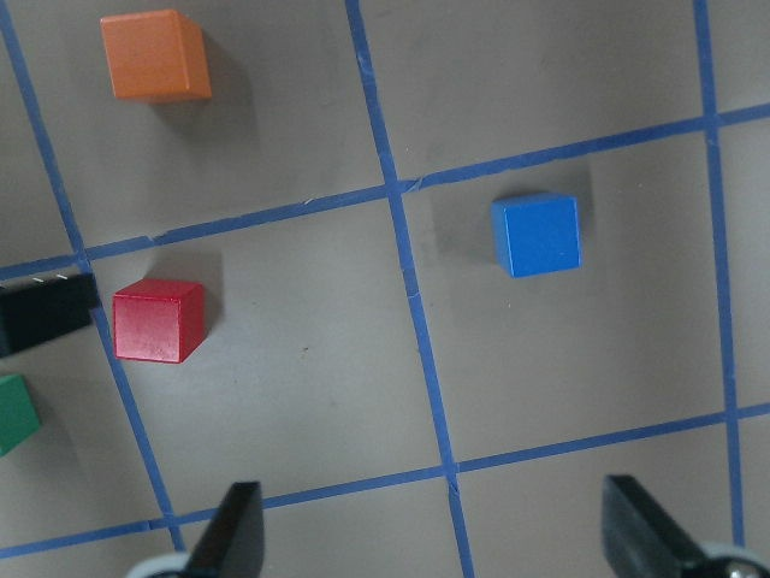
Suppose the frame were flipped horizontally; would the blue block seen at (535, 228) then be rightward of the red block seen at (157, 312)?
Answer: No
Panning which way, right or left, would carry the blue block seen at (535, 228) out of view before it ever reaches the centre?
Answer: Left
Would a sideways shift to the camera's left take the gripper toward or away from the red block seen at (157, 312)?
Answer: Toward
